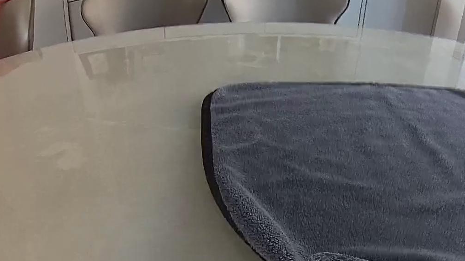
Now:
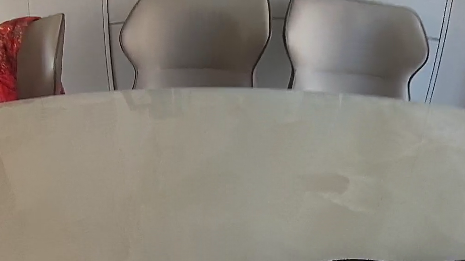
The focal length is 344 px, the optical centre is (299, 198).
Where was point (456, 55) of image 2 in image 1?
[380, 1]
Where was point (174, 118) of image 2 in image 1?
[136, 44]
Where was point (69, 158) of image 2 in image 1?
[62, 72]
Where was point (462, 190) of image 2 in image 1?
[343, 61]
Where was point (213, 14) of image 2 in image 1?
out of view
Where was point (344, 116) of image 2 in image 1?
[260, 32]
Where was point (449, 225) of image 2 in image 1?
[326, 74]
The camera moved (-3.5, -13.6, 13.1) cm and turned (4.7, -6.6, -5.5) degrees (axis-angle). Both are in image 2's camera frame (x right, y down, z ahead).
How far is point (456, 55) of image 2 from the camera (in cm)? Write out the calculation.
In image 1: (380, 1)
Lens distortion: too large to triangulate
Depth ~ 109.4 cm
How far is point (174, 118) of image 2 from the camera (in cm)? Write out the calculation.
In image 1: (136, 44)
Lens distortion: too large to triangulate
Depth ~ 38.5 cm
